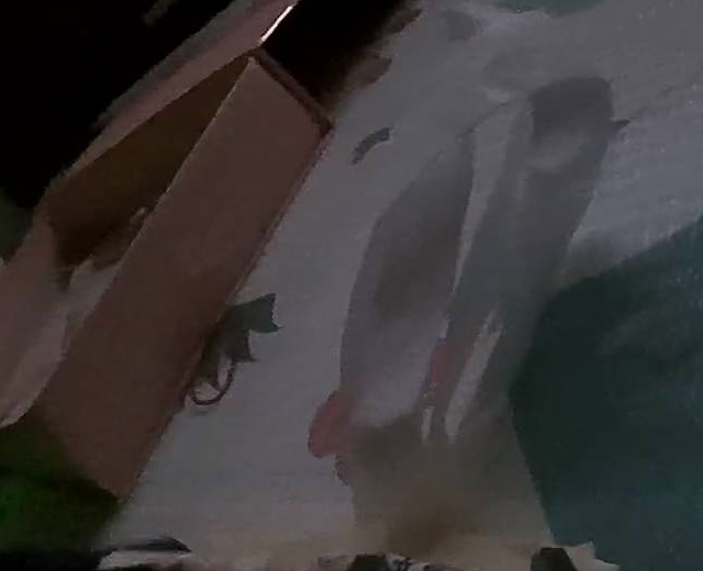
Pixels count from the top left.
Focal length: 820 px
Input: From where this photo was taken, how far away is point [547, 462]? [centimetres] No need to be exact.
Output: 19
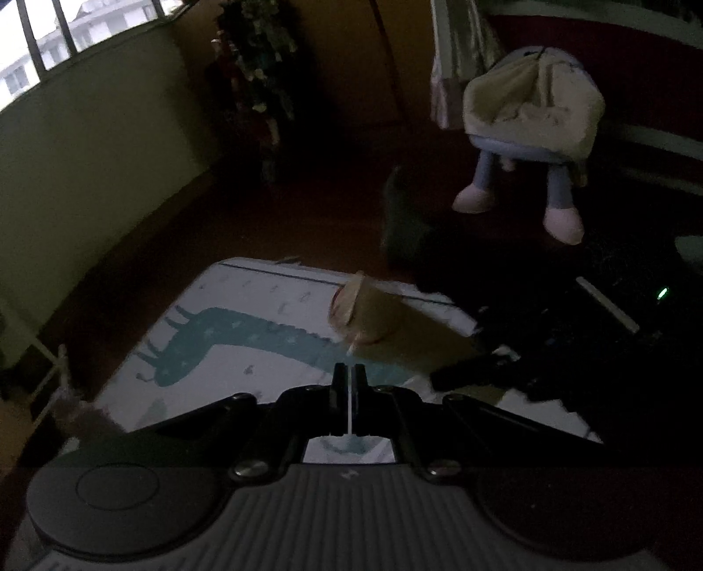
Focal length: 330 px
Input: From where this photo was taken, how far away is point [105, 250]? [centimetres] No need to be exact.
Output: 122
